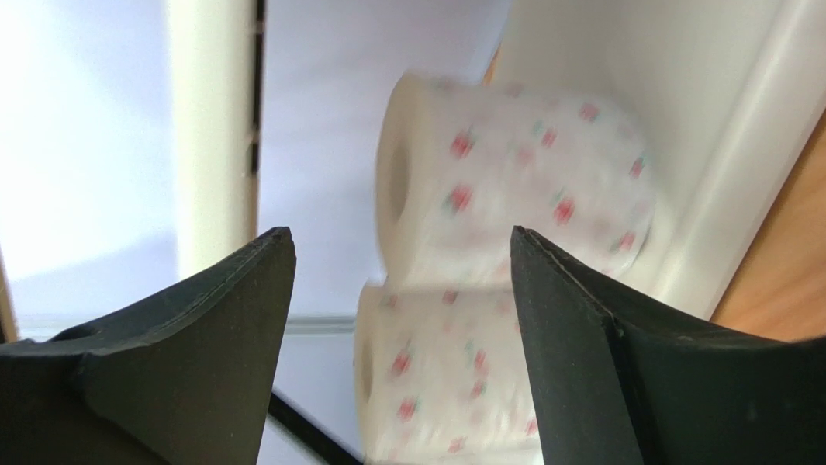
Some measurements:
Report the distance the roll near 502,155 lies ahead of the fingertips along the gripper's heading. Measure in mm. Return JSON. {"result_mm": 72}
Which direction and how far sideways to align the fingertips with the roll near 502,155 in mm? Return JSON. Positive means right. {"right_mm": 46}
